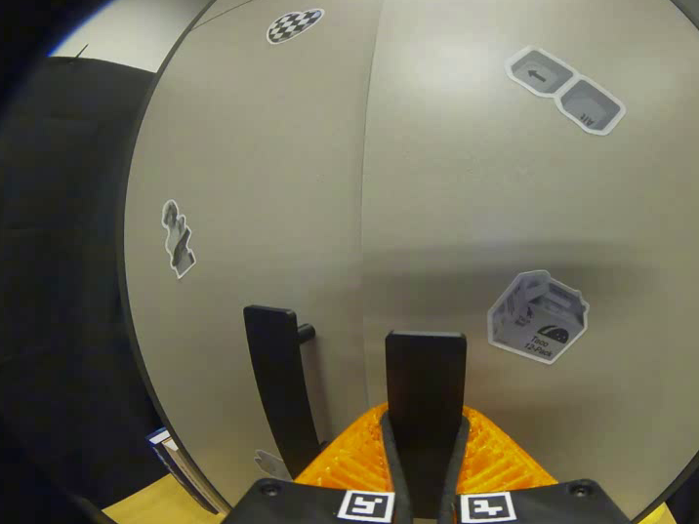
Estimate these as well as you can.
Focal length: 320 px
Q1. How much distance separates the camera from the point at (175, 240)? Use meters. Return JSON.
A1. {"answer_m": 0.21}

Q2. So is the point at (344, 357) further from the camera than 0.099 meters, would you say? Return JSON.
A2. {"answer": true}

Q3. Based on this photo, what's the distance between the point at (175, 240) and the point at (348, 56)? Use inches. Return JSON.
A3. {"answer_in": 7}

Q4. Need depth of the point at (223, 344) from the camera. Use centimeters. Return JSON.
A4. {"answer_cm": 20}

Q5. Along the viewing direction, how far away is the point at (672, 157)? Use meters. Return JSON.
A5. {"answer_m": 0.08}

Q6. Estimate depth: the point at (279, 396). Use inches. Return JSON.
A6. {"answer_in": 6}

